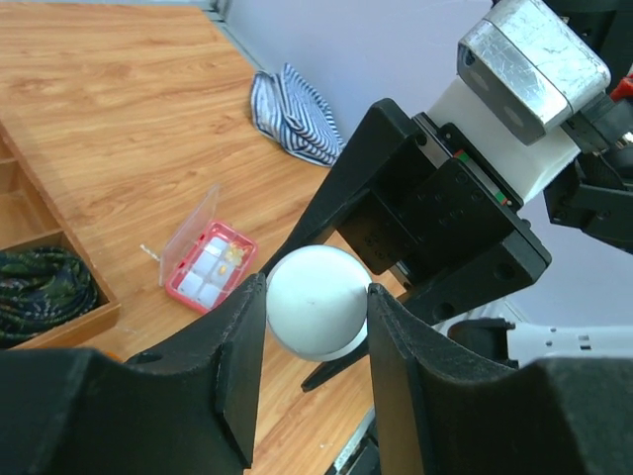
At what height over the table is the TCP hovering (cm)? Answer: 27.7 centimetres
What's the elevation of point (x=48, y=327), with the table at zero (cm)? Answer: 4.6 centimetres
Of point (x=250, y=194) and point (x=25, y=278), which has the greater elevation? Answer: point (x=25, y=278)
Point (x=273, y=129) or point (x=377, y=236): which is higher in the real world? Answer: point (x=377, y=236)
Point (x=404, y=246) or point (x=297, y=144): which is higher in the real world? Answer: point (x=404, y=246)
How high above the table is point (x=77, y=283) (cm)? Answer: 6.7 centimetres
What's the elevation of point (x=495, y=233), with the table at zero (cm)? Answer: 31.3 centimetres
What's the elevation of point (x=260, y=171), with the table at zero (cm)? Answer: 0.0 centimetres
